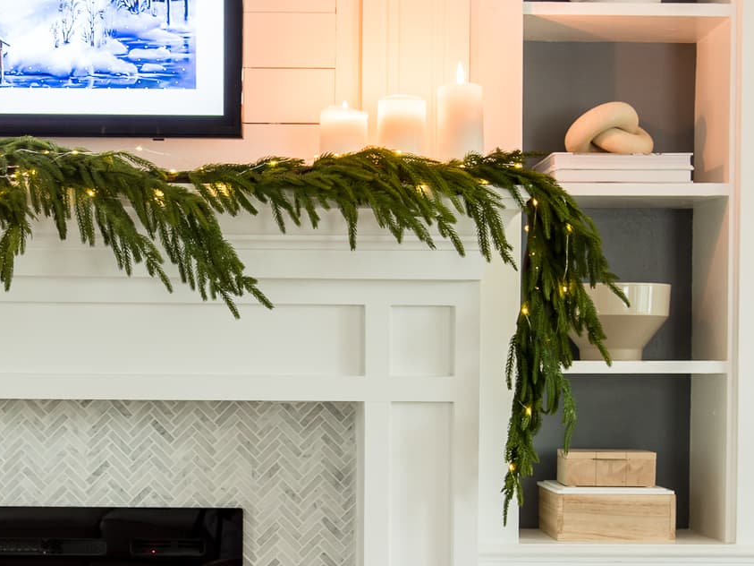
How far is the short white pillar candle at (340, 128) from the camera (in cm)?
209.8
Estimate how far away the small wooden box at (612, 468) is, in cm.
231.8
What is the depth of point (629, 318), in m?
2.301
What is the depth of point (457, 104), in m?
2.105
